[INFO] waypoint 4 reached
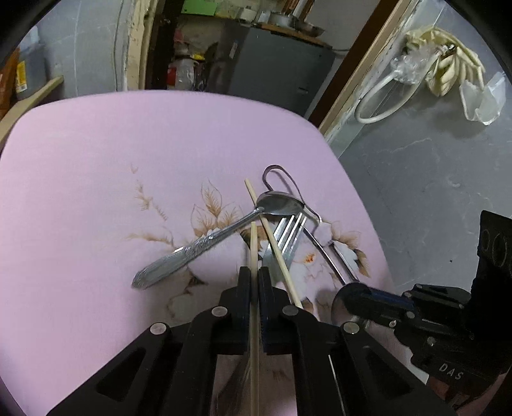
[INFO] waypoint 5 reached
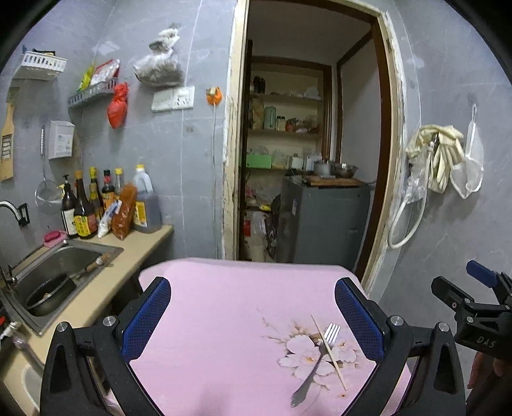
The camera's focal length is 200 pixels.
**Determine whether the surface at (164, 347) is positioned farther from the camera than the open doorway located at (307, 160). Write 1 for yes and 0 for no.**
0

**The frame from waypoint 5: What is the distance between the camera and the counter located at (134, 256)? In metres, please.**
It's roughly 0.513 m from the lens.

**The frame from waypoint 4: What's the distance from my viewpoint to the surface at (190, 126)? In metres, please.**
Estimated at 0.199 m.

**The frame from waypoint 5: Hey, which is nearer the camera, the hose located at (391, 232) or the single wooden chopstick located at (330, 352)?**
The single wooden chopstick sits closer.

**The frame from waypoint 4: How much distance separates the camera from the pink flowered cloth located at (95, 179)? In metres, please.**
Around 0.134 m.

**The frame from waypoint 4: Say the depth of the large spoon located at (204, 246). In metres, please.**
Close to 0.147 m.

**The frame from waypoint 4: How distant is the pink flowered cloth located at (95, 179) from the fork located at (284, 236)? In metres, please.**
Looks like 0.183 m.

